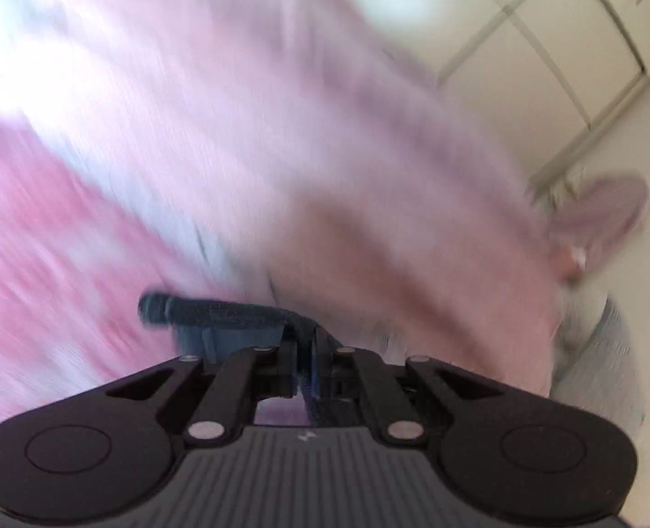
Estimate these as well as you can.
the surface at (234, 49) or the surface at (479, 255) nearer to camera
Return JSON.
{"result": "surface at (234, 49)"}
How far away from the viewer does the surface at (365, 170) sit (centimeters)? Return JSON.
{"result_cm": 22.9}
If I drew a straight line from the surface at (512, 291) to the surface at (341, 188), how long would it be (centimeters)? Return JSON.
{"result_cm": 18.4}
